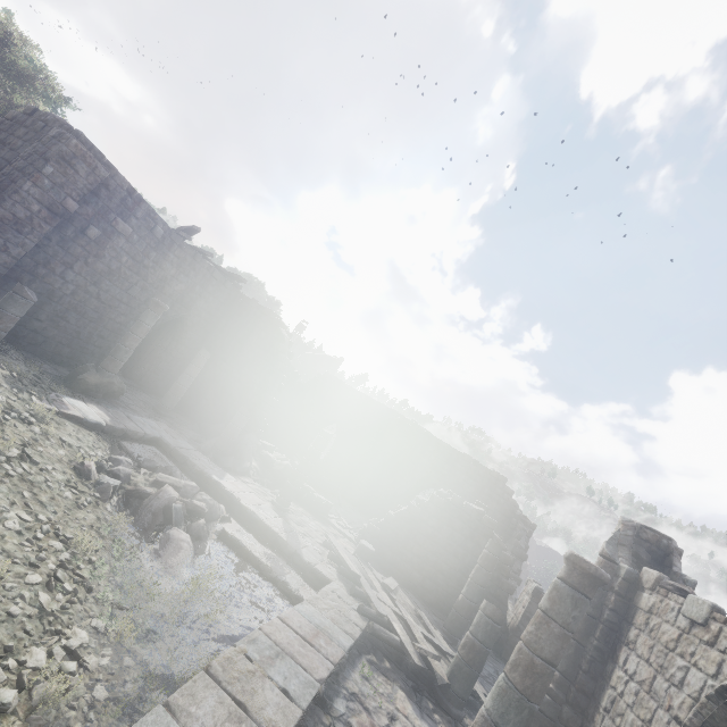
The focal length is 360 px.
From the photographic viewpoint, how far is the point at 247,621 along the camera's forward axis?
264 inches

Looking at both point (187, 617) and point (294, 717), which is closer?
point (294, 717)

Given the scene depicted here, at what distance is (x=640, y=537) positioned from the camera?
940 cm

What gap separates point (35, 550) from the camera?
491cm

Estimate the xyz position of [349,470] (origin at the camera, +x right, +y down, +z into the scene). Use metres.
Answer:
(-1.00, 7.57, 25.64)

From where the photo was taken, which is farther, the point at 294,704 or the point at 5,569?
the point at 294,704

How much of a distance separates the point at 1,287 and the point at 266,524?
11224mm

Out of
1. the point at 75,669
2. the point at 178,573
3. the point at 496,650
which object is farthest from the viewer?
the point at 496,650

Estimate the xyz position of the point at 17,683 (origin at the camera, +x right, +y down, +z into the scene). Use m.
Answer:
(-3.28, 3.03, 3.45)

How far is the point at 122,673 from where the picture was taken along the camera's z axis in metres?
4.33

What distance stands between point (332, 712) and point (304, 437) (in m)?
22.0

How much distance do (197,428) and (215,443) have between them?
2.91m

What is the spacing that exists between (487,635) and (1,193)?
17.2 meters

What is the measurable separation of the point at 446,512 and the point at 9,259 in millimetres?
17320

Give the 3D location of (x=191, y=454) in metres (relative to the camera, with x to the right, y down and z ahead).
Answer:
(-5.57, 2.96, 11.77)

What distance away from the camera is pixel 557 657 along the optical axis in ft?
16.3

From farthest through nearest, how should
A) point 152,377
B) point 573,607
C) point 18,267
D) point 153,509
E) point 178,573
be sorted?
point 152,377 > point 18,267 > point 153,509 > point 178,573 > point 573,607

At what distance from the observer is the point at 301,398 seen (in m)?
28.2

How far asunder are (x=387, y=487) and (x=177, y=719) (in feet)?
71.8

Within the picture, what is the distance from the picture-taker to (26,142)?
11.8 meters

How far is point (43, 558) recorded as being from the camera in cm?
486

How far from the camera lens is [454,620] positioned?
11023 millimetres
